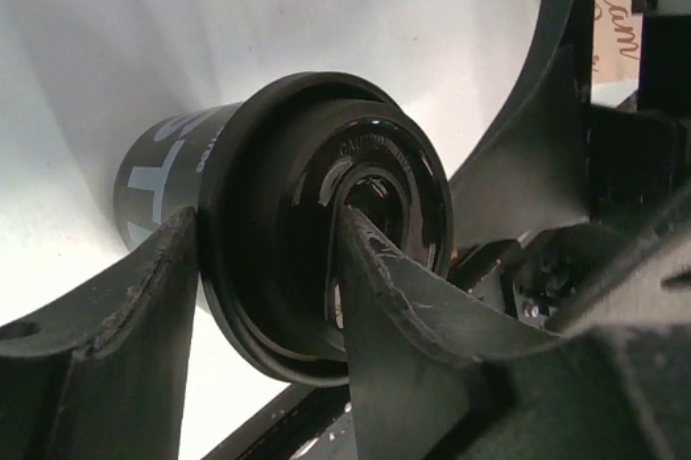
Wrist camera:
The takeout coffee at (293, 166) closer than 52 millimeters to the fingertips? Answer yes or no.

Yes.

